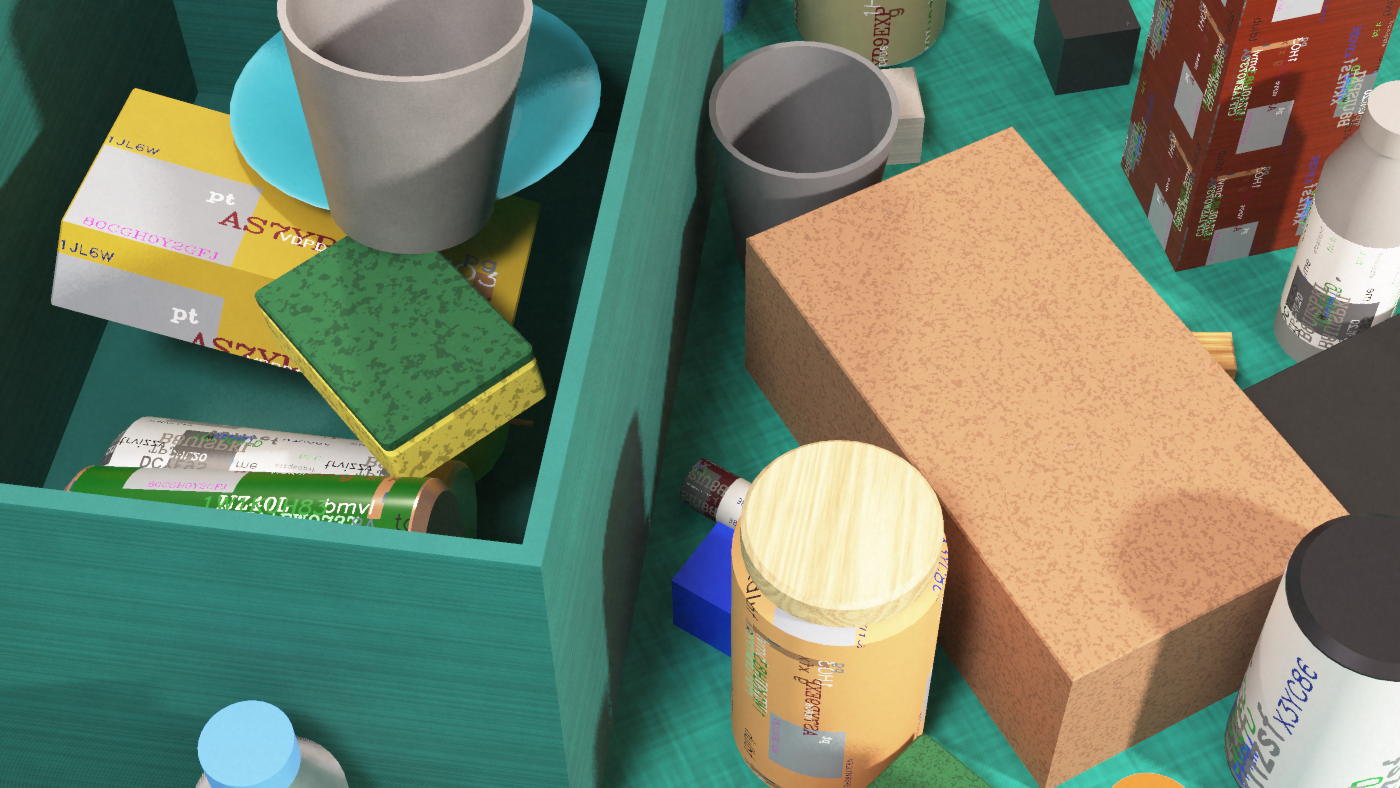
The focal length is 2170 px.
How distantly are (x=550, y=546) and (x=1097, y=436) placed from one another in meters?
0.26

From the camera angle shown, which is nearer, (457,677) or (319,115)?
(457,677)

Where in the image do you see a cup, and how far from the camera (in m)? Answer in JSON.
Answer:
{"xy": [798, 132], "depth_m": 0.965}

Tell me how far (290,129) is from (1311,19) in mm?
407

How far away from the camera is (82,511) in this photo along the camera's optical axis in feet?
2.09

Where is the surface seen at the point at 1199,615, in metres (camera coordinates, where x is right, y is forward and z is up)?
(0.176, 0.766, -0.078)

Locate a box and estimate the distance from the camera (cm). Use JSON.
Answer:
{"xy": [1039, 443], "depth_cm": 81.1}

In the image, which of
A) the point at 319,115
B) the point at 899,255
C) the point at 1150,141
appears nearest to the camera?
the point at 319,115

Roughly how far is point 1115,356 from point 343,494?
11.89 inches

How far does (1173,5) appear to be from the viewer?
91.0 centimetres

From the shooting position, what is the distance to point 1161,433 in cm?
81.3

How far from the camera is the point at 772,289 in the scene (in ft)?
2.85

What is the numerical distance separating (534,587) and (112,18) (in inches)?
16.35

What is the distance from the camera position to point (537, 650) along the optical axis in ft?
2.17

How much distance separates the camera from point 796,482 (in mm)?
732

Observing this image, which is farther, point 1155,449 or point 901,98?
point 901,98

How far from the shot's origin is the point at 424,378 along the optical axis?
2.485 ft

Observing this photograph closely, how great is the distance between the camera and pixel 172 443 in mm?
811

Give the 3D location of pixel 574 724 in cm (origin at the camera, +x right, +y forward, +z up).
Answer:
(-4.2, 73.1, -11.1)
